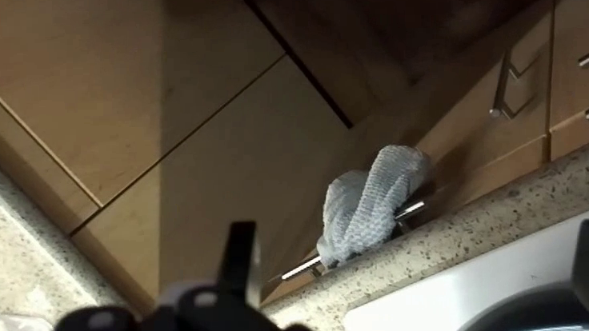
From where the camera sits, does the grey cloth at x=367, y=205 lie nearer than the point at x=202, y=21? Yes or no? Yes.
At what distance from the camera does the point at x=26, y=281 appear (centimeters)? Approximately 72.2 centimeters.
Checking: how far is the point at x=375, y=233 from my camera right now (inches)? Approximately 22.0 inches.
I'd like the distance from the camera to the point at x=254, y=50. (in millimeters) Approximately 1199 millimeters.
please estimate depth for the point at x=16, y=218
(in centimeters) Approximately 67.2 centimeters.
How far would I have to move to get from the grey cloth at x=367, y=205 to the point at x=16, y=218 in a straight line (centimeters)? Approximately 39.8 centimeters.
